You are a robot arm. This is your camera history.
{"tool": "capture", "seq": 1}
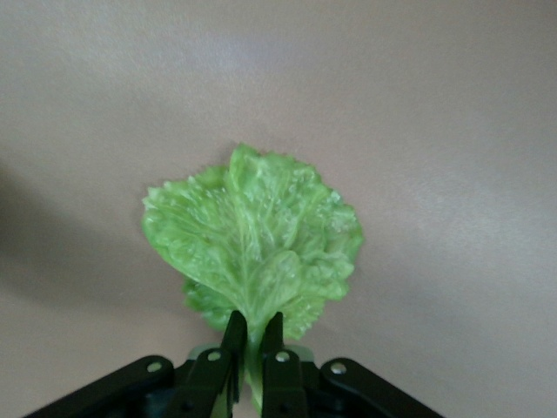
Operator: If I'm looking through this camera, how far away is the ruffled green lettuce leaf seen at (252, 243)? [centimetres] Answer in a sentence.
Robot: Relative to the camera, the ruffled green lettuce leaf seen at (252, 243) sits at a depth of 15.5 cm.
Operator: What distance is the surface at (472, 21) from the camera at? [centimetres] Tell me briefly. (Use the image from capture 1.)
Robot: The depth of the surface at (472, 21) is 16.3 cm.
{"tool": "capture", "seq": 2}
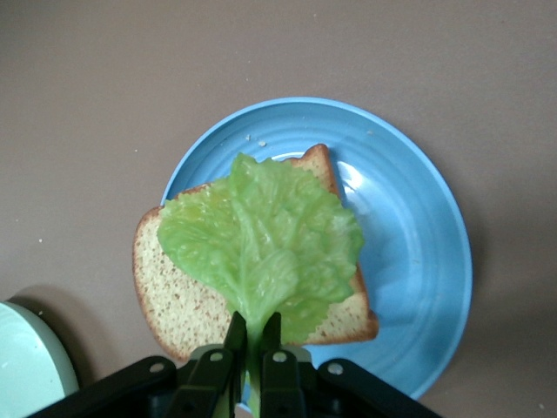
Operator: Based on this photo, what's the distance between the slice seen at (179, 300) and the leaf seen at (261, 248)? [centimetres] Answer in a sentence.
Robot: distance from the slice seen at (179, 300) to the leaf seen at (261, 248) is roughly 8.9 cm
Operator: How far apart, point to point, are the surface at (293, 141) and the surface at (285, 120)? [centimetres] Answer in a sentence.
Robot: The vector from the surface at (293, 141) to the surface at (285, 120) has a length of 1.5 cm.
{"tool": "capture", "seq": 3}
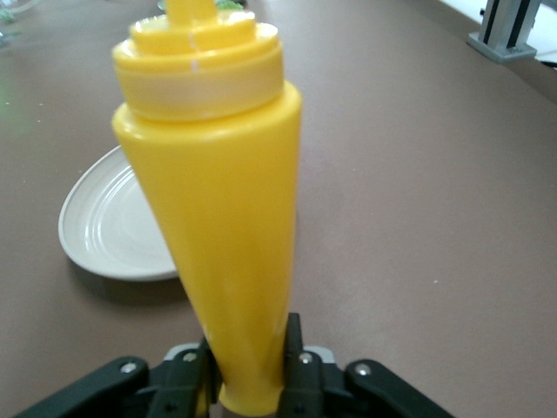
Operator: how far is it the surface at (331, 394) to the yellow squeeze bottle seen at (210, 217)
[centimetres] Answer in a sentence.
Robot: As the crow flies, the surface at (331, 394) to the yellow squeeze bottle seen at (210, 217) is 7.0 cm.
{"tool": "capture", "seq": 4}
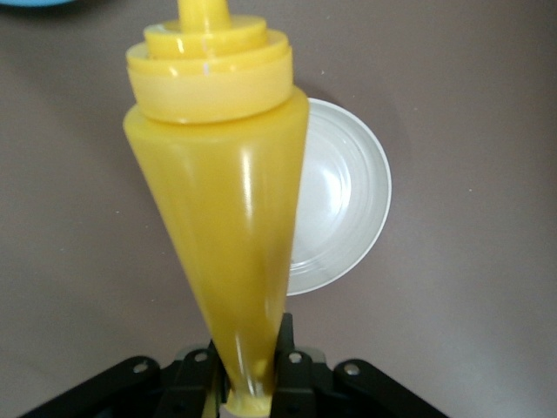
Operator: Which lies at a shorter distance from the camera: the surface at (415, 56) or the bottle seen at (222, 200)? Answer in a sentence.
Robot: Looking at the surface at (415, 56) and the bottle seen at (222, 200), the camera sits closer to the bottle seen at (222, 200).
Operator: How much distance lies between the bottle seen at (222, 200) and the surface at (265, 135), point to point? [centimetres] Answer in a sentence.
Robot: The estimated distance from the surface at (265, 135) to the bottle seen at (222, 200) is 1.8 cm.
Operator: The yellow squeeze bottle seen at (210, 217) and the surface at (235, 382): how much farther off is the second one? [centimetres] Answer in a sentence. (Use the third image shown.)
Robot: The camera's distance to the surface at (235, 382) is greater than its distance to the yellow squeeze bottle seen at (210, 217) by 5.8 cm.
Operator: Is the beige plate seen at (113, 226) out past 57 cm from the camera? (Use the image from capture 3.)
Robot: no
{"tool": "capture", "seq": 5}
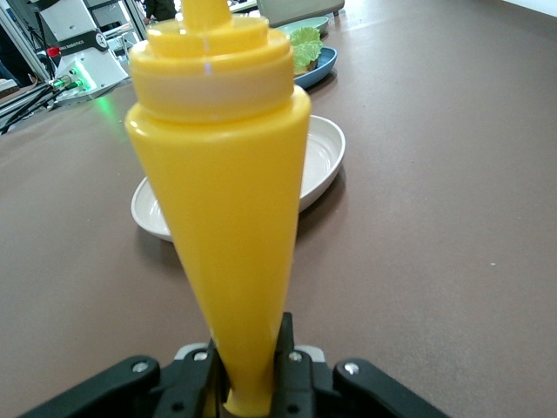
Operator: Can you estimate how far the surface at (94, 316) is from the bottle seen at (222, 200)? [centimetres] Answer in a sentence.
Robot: The segment joining the bottle seen at (222, 200) and the surface at (94, 316) has a length of 21.7 cm.
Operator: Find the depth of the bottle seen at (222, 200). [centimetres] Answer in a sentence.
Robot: The range from the camera to the bottle seen at (222, 200) is 6.7 cm.
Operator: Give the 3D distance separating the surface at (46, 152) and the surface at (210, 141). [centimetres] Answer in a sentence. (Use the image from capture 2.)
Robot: Measured in 3D, the distance from the surface at (46, 152) to the surface at (210, 141) is 20.3 cm.
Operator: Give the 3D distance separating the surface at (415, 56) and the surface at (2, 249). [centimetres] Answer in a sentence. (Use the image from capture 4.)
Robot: Measured point to point, the surface at (415, 56) and the surface at (2, 249) are 40.1 cm apart.
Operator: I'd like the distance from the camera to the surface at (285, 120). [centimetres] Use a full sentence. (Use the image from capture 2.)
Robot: The distance from the camera to the surface at (285, 120) comes out to 20.6 cm.
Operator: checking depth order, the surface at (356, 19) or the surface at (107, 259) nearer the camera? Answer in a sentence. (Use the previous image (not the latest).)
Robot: Checking the surface at (356, 19) against the surface at (107, 259), the one with less depth is the surface at (356, 19).
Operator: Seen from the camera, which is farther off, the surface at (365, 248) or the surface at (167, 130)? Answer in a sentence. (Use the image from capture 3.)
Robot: As for the surface at (365, 248) and the surface at (167, 130), the farther away is the surface at (365, 248).
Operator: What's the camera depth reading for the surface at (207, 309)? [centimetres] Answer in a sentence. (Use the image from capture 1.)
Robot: In camera coordinates, the surface at (207, 309) has a depth of 16.1 cm.
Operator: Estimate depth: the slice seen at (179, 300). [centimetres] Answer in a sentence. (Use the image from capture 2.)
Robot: Measured from the camera, the slice seen at (179, 300) is 21.3 cm away.
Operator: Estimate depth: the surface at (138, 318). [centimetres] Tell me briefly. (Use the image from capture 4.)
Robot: The depth of the surface at (138, 318) is 35.5 cm.
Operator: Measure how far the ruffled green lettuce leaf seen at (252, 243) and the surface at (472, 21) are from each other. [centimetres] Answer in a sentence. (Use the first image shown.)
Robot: The ruffled green lettuce leaf seen at (252, 243) and the surface at (472, 21) sit about 15.1 cm from each other.
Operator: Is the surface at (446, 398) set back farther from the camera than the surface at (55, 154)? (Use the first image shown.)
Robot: yes
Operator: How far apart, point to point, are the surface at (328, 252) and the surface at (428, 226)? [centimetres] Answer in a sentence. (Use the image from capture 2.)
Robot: A string stretched from the surface at (328, 252) to the surface at (428, 226) would measure 6.3 cm.
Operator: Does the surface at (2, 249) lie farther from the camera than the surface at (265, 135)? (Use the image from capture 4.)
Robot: yes
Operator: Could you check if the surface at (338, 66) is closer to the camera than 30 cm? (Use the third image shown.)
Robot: no
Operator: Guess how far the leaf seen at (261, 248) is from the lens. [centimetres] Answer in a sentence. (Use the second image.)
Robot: The leaf seen at (261, 248) is at a depth of 15.6 cm.
